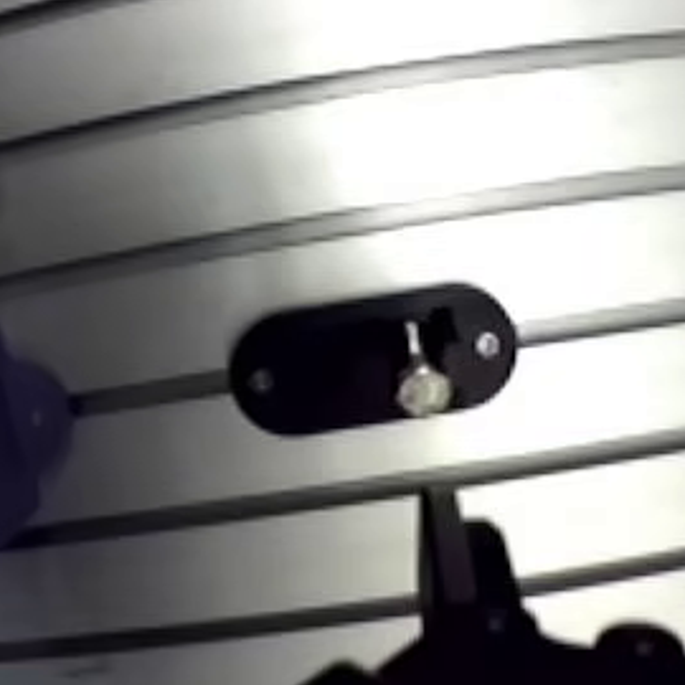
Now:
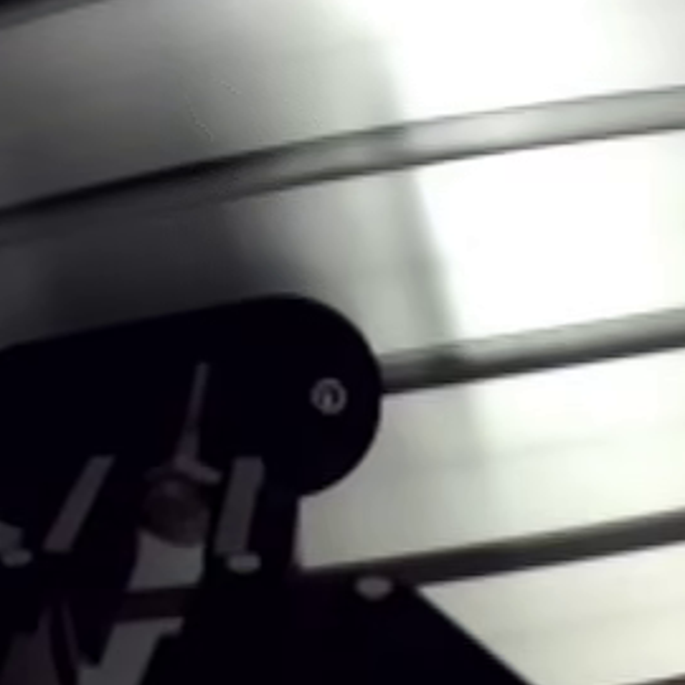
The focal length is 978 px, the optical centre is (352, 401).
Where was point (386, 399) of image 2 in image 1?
[519, 350]
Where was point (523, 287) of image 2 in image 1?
[596, 283]
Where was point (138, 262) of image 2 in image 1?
[362, 261]
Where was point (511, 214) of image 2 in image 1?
[589, 238]
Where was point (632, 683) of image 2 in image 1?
[664, 551]
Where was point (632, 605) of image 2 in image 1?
[663, 492]
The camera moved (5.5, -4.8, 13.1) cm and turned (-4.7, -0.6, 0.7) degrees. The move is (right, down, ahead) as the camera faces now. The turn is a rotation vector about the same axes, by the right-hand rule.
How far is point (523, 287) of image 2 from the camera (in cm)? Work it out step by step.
In image 1: (596, 283)
Lens distortion: too large to triangulate
Depth by eye: about 21.3 cm
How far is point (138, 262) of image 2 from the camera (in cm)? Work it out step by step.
In image 1: (362, 261)
Lens distortion: small
Corrected for the turn = (362, 261) rotated by (4.7, 0.6, -0.7) degrees = (370, 178)
Shift in x = 370 - 138 = 232 px
Pixels from centre = 370 - 352 = 18 px
Depth = (focal length * move right - pixels from centre * move ahead) / shift = (978 * 5.5 - 18 * 13.1) / 232 = (5379 - 235.8) / 232 = 5143.2 / 232 = 22.2 cm
